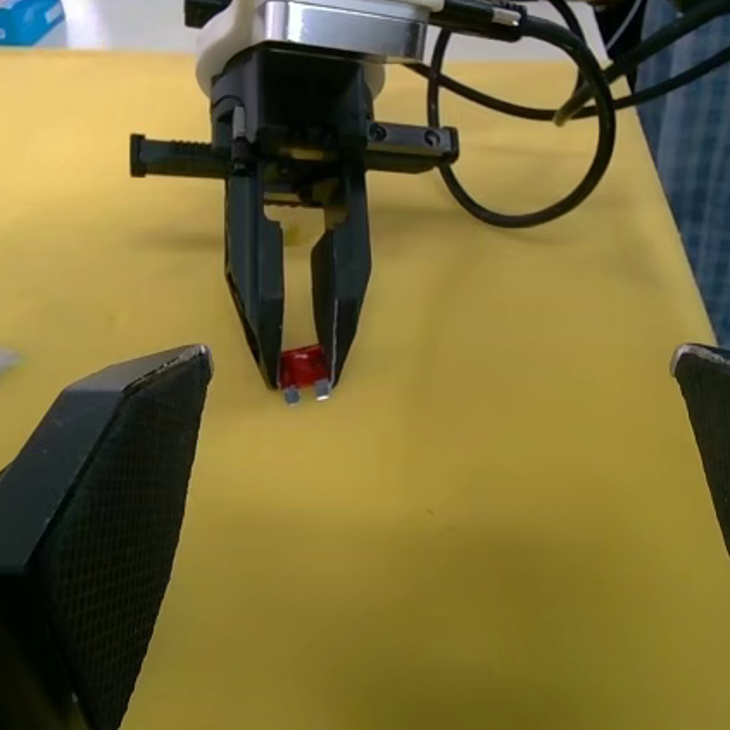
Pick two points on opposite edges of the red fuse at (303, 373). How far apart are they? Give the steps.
Physical span ≈ 1.5 cm
Opposite edges: (280, 377), (327, 371)
Apparent span = √((327 - 280)² + (377 - 371)²) = 47 px
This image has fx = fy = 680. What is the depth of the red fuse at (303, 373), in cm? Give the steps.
Distance = focal length · physical span / apparent span = 680 · 1.5 / 47 = 21.7 cm
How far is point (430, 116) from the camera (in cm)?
35.9
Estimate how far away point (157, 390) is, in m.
0.081
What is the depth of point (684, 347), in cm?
10.0
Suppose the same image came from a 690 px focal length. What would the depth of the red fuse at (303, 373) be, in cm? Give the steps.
Distance = focal length · physical span / apparent span = 690 · 1.5 / 47 = 22.0 cm
